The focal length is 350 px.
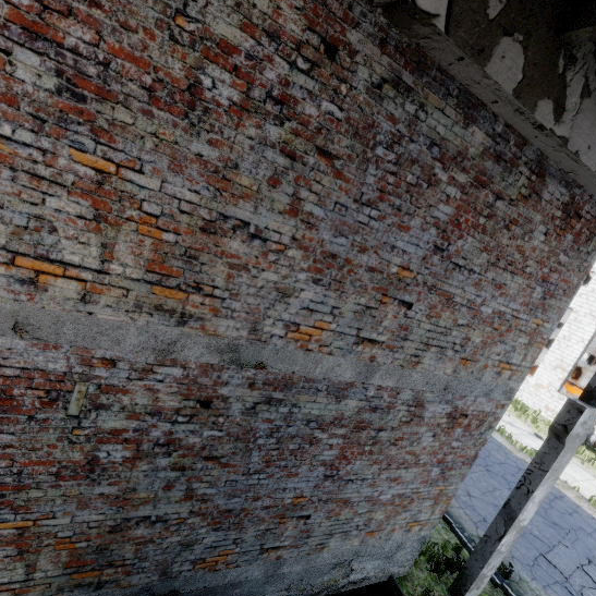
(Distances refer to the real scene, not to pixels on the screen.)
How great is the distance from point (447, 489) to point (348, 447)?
3.13 m

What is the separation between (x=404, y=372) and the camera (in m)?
4.82

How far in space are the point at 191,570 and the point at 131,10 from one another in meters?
5.95

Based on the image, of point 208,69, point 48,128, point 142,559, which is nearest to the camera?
point 48,128

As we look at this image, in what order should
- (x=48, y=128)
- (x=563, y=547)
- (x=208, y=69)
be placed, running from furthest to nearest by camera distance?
(x=563, y=547), (x=208, y=69), (x=48, y=128)

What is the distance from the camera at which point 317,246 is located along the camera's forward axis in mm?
3556

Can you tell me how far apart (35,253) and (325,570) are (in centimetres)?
648

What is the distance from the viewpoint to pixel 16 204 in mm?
2461

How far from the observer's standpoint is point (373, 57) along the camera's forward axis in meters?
3.10

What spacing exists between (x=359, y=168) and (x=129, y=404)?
3.20m

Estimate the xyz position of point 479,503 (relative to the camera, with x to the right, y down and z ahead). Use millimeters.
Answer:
(5646, 6405, 10691)

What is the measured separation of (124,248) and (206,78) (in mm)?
1452

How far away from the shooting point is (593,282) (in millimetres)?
21805

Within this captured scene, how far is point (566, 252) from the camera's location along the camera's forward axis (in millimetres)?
5323

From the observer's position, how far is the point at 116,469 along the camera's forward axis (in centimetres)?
354

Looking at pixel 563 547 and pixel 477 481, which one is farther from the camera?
pixel 477 481

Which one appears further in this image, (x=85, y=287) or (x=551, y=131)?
(x=551, y=131)

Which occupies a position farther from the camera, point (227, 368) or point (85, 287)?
point (227, 368)

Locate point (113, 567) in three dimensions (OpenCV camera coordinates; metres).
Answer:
(-2.15, 3.15, 3.99)

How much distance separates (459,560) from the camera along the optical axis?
777cm

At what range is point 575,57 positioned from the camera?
3038 millimetres

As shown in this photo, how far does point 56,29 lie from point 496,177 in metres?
4.36

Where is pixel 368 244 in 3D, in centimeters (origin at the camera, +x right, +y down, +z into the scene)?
(77, -57, 380)
